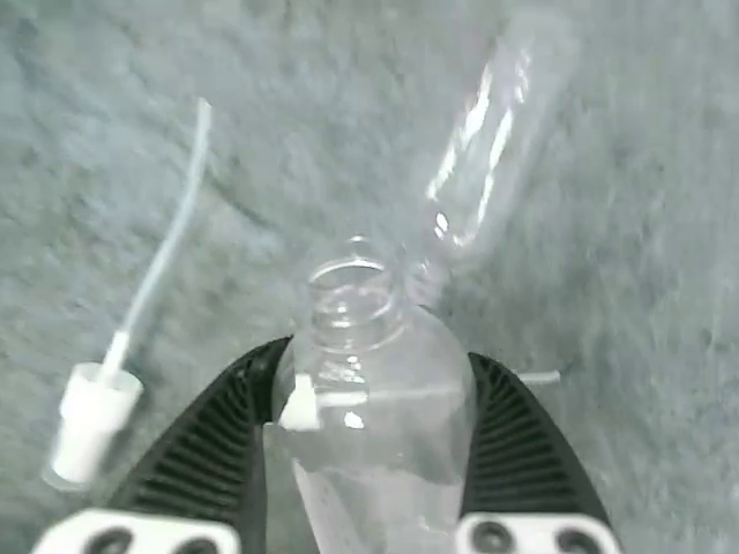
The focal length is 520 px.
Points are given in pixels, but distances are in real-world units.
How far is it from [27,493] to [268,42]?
20.0cm

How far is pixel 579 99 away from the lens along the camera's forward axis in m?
0.229

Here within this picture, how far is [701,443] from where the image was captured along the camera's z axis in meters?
0.238

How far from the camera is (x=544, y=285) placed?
0.227 meters

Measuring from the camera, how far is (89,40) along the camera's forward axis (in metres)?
0.200

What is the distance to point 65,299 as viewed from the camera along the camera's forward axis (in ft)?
0.658

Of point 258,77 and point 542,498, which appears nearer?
point 542,498

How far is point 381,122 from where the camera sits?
217 mm

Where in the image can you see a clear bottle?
(366, 397)

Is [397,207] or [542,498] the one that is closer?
[542,498]

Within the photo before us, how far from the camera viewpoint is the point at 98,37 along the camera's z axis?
0.659 feet

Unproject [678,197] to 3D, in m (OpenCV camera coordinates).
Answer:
(0.135, -0.036, 0.236)

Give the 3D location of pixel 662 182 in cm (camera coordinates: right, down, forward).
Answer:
(12.7, -4.3, 23.5)

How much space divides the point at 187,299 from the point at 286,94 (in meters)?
0.092

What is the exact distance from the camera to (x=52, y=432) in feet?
0.657

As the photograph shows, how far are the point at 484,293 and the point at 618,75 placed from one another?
0.114 m

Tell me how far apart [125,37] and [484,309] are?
0.180 metres

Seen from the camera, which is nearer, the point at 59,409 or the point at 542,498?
the point at 542,498
